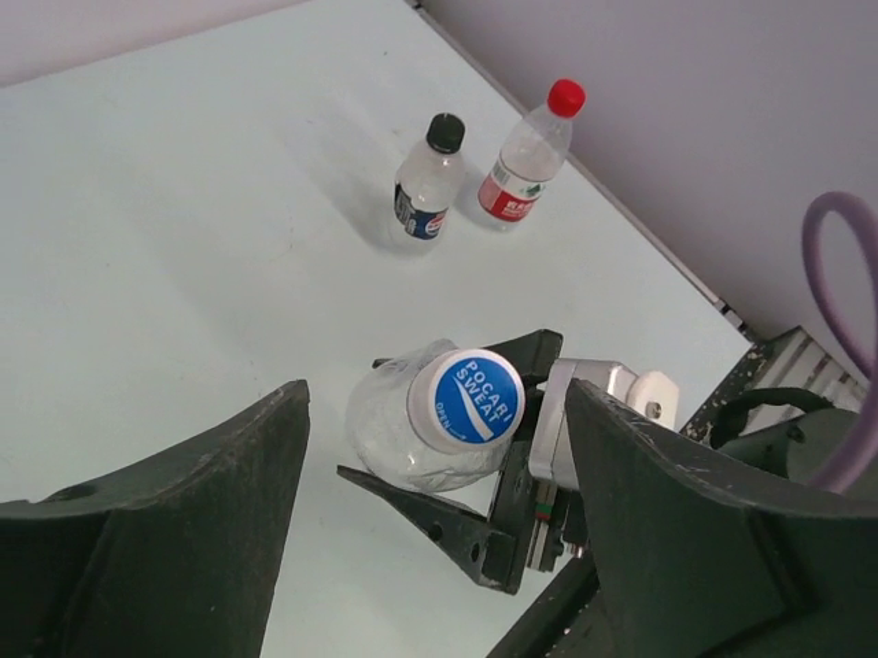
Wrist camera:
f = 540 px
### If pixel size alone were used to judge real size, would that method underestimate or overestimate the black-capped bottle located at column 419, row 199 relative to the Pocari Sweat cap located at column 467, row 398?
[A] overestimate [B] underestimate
[B]

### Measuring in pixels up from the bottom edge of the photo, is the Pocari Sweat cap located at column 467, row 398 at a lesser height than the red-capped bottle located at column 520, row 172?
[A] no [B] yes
[B]

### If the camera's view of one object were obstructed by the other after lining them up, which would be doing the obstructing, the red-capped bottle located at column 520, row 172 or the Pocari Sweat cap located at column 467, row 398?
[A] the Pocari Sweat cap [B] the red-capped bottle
[A]

